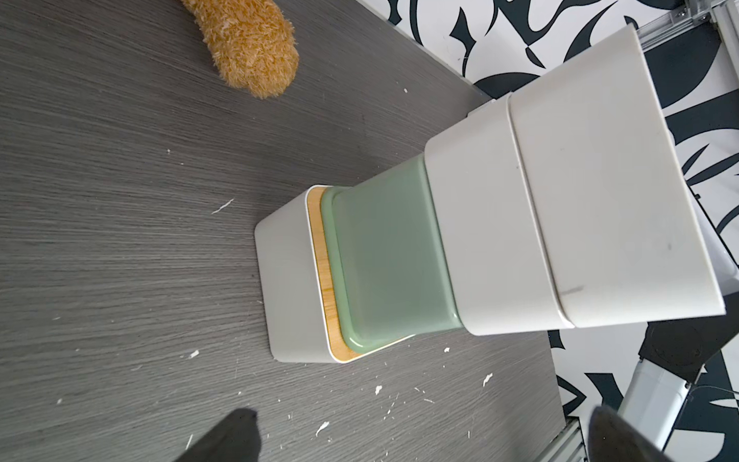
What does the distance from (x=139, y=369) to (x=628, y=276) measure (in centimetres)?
30.7

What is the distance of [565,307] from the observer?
6.00 inches

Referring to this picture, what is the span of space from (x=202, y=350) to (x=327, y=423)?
0.136 meters

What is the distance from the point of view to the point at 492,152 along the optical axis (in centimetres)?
17.7

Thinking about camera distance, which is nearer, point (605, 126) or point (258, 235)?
point (605, 126)

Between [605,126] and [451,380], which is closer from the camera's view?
[605,126]

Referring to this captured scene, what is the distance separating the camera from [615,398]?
677mm

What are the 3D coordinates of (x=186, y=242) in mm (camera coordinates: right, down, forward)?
(-145, 9, 301)

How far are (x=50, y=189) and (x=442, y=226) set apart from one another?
0.849ft

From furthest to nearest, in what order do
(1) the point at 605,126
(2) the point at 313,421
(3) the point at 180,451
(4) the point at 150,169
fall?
(2) the point at 313,421 → (4) the point at 150,169 → (3) the point at 180,451 → (1) the point at 605,126

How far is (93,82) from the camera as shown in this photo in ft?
0.945

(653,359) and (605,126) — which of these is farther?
(653,359)

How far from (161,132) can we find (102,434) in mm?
208

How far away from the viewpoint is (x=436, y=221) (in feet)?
0.676

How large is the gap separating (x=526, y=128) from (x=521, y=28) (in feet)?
2.111

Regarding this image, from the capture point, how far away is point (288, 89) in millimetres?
406

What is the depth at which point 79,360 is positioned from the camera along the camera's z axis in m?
0.245

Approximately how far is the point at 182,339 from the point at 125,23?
0.245m

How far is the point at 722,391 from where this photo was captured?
0.548 meters

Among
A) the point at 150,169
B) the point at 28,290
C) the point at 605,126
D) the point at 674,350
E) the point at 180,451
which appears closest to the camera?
the point at 605,126

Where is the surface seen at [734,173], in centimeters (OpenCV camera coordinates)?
(69.0, -10.2, 55.9)

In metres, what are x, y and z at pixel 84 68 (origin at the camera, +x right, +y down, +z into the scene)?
(-0.208, -0.112, 0.287)

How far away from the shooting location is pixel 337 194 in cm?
27.8
